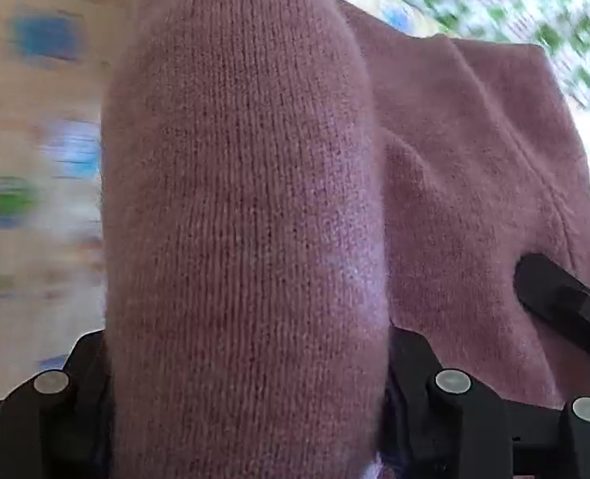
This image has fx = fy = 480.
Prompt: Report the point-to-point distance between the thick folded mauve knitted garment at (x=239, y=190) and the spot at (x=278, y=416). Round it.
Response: roughly 5 cm

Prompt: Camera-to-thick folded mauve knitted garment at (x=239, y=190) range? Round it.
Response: roughly 10 cm

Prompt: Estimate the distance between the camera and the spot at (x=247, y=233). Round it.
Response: roughly 9 cm

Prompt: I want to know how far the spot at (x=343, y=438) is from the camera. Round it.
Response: roughly 9 cm

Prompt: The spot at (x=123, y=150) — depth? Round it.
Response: roughly 11 cm

